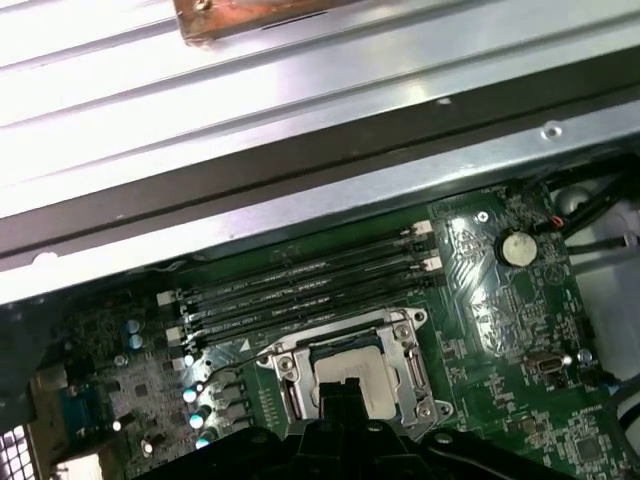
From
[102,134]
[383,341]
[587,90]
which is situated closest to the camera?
[587,90]

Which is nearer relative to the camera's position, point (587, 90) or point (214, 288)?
point (587, 90)

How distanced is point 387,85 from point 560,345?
0.638 feet

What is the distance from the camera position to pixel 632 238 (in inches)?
9.59

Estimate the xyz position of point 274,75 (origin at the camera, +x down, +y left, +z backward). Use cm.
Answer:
(-11.2, 2.9, -26.3)

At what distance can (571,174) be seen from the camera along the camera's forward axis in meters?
0.250

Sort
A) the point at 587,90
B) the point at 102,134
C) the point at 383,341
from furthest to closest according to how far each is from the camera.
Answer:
the point at 102,134
the point at 383,341
the point at 587,90

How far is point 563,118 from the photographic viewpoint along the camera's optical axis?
0.282 feet

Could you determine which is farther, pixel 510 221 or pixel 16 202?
pixel 16 202

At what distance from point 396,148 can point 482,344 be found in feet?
0.604

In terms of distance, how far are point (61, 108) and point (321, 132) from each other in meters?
0.255

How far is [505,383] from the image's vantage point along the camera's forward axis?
0.755 feet

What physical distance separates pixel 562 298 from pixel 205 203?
227mm

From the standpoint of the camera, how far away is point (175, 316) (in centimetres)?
21.9

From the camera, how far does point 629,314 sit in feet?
0.805

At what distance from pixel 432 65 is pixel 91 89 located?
22.8 cm

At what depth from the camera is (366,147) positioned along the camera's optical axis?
0.278 feet

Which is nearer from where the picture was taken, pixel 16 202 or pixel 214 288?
pixel 214 288

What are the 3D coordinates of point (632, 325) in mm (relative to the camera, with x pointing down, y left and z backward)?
(51, -196, -245)

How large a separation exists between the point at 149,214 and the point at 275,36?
222 mm

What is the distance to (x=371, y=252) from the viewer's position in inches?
9.15

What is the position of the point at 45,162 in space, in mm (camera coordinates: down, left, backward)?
(-55, 182, -263)

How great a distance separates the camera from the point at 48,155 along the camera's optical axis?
262 mm
